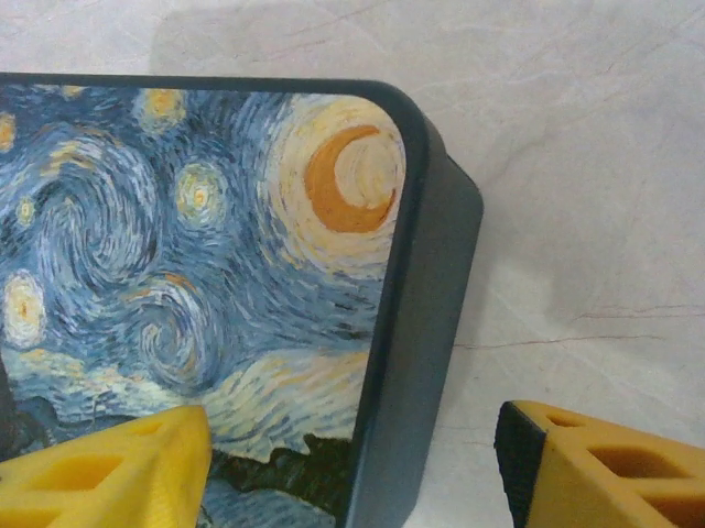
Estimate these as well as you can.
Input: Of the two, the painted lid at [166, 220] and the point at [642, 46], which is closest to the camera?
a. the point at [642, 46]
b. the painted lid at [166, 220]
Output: b
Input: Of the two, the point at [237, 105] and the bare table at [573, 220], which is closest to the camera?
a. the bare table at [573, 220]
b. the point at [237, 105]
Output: b
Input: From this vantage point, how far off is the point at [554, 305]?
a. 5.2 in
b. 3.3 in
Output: a
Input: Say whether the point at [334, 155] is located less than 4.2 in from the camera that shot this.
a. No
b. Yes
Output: b
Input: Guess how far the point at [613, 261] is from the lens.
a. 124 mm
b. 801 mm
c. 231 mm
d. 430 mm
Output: a
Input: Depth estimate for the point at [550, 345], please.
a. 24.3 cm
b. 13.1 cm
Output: b
